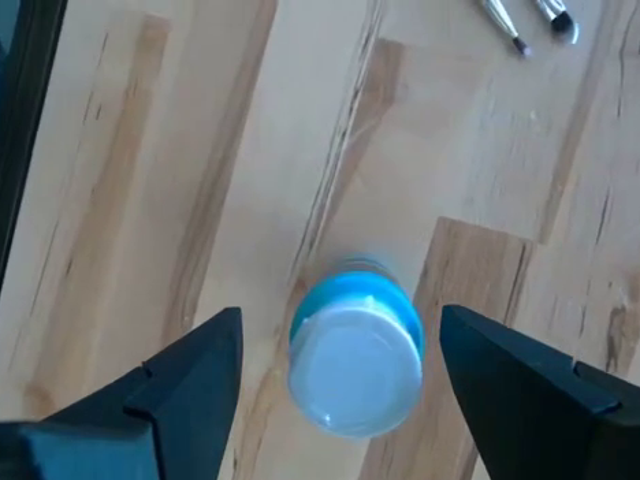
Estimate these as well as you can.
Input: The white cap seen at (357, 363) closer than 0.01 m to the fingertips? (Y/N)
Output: N.
